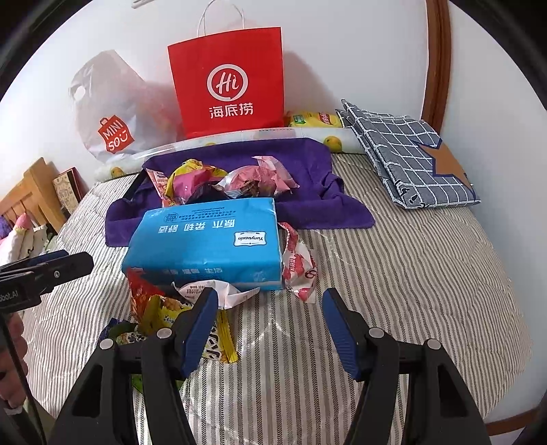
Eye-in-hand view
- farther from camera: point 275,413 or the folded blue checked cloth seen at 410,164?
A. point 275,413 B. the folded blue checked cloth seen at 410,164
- B
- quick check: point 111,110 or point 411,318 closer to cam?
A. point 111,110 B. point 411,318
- B
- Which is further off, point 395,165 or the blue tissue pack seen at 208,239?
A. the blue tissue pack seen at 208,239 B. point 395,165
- B
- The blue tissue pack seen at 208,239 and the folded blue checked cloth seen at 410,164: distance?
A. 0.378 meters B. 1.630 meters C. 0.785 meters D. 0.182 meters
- A
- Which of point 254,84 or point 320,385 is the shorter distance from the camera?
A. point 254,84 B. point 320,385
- B
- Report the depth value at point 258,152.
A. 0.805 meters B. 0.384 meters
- B
